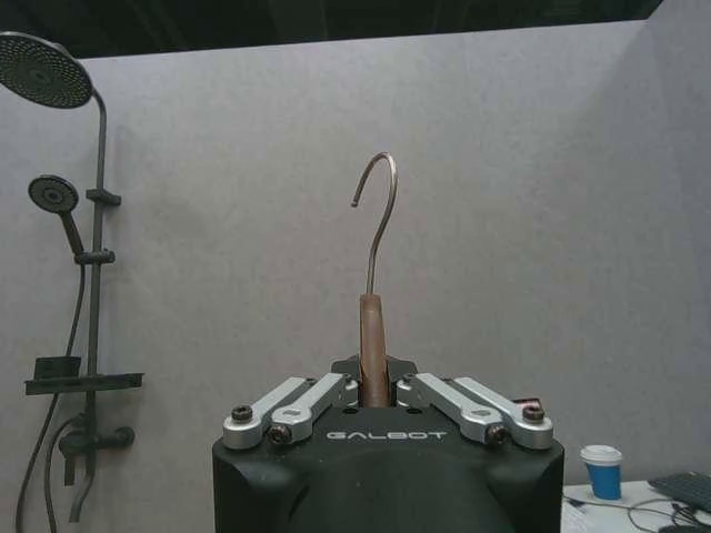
Under 2.7 feet from the camera, the spot at (x=397, y=283)?
Answer:
No.
what is distance of the spot at (x=422, y=233) to the camera
Answer:
Approx. 4.4 feet.
What margin of depth does the spot at (x=341, y=26) have over the spot at (x=237, y=170)?
Answer:
Approx. 8.8 feet.
The spot at (x=501, y=373) — depth?
Answer:
Approx. 4.2 feet.
Let me know the depth of the spot at (x=603, y=359).
Answer:
Approx. 4.2 feet.
How far off is the spot at (x=647, y=328) from whoever took this picture?
Answer:
Approx. 4.2 feet.
